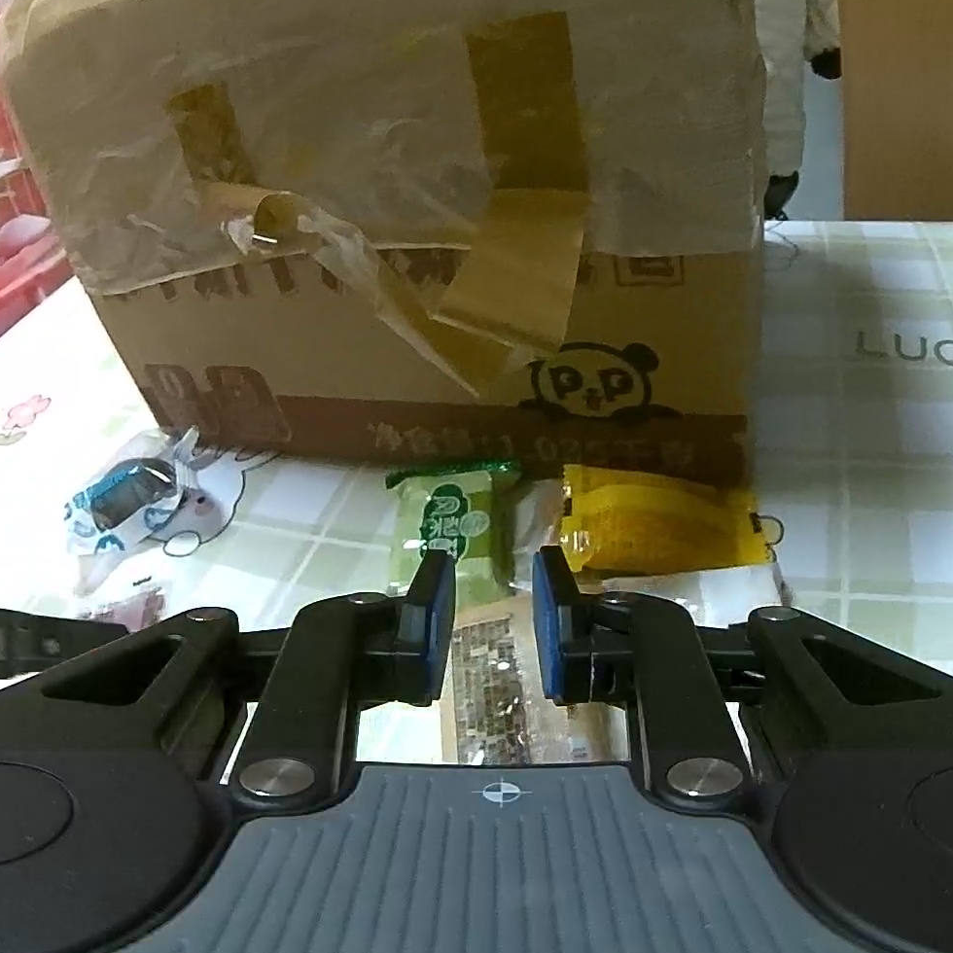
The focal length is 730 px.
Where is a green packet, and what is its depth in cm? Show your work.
Pixel: (453, 507)
Edges: (393, 538), (507, 534)
Size in pixels = √((507 − 393)² + (538 − 534)²) = 114 px
True size ≈ 4.1 cm
Distance from the camera = focal length × true size / size in pixels = 730 × 4.1 / 114 = 26.3 cm
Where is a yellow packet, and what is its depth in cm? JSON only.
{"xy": [625, 520], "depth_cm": 23.2}
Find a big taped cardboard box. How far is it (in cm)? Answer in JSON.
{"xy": [393, 143], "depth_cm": 20.7}
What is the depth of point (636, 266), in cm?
21.3
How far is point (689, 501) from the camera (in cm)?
24.2
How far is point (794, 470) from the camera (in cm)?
26.2
